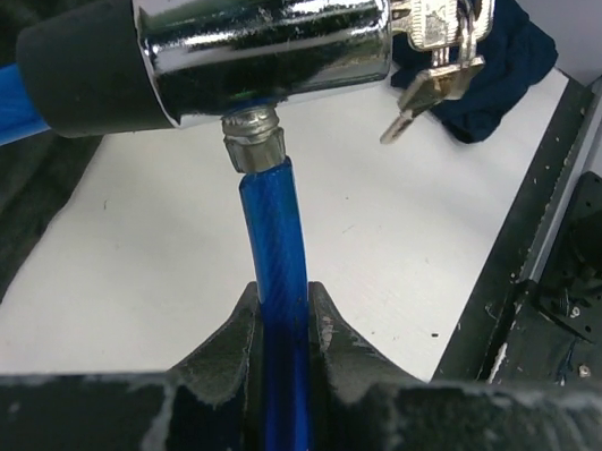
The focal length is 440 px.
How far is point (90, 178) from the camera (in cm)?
36.9
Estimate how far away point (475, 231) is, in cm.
44.5
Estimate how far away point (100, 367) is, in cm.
31.6
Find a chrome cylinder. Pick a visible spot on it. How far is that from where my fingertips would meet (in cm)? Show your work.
Where the fingertips would meet: pixel (287, 290), depth ~ 14.9 cm
Chrome cylinder: pixel (236, 36), depth ~ 6.6 cm
Ahead = object depth - fingertip depth = 6.6 - 14.9 = -8.3 cm
Right of the fingertips ~ -0.6 cm
Down from the fingertips ~ -4.9 cm
Distance = sqrt(ahead**2 + right**2 + down**2) = sqrt((-8.3)**2 + (-0.6)**2 + (-4.9)**2) = 9.7 cm
